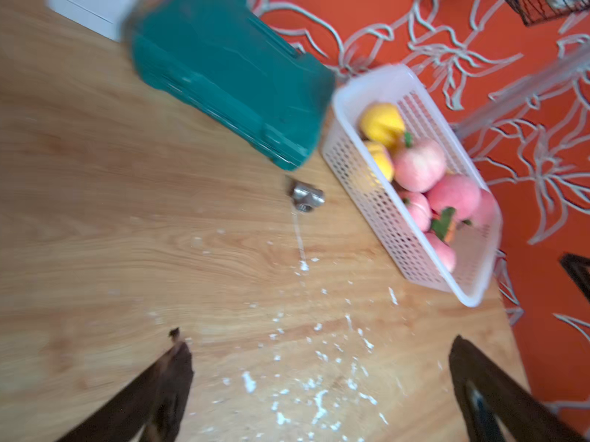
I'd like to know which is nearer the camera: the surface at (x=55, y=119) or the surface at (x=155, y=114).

the surface at (x=55, y=119)

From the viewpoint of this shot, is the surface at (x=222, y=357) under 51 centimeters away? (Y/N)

Y

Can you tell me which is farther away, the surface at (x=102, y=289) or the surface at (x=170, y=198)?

the surface at (x=170, y=198)

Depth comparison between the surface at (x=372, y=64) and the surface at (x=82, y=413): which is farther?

the surface at (x=372, y=64)

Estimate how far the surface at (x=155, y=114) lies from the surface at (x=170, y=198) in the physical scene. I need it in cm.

10.2 centimeters

